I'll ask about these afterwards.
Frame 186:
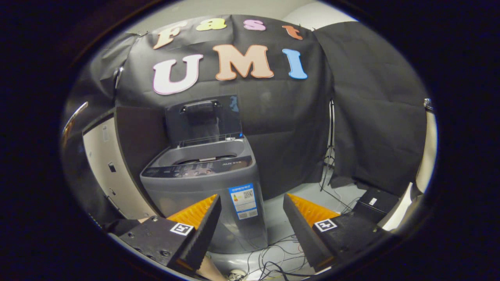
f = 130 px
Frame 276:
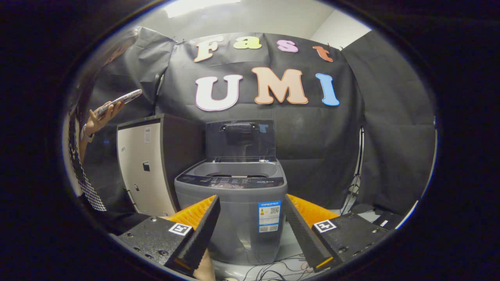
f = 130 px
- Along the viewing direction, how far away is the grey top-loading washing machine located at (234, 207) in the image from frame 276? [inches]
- From the lens, the grey top-loading washing machine located at (234, 207) in the image from frame 276 is about 11.2 in away.
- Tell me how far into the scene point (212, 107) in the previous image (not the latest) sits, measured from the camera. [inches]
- In camera coordinates, point (212, 107) in the previous image (not the latest) has a depth of 20.3 in.
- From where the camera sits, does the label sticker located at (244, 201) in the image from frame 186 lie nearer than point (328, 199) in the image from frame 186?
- yes
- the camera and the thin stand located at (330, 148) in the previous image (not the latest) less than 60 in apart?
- yes
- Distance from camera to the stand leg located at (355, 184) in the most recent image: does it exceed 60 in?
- no
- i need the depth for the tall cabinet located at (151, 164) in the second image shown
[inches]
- The tall cabinet located at (151, 164) in the second image shown lies at roughly 12.0 in from the camera.
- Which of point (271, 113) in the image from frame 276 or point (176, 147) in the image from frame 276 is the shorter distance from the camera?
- Measured from the camera, the closer of point (271, 113) in the image from frame 276 and point (176, 147) in the image from frame 276 is point (176, 147) in the image from frame 276.
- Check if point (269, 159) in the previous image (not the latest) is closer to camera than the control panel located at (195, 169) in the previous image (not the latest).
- no
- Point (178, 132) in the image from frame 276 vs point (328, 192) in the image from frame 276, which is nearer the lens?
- Of point (328, 192) in the image from frame 276 and point (178, 132) in the image from frame 276, the one nearer the lens is point (178, 132) in the image from frame 276.
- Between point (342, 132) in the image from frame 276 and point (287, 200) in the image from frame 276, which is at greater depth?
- Out of point (342, 132) in the image from frame 276 and point (287, 200) in the image from frame 276, the one further from the camera is point (342, 132) in the image from frame 276.
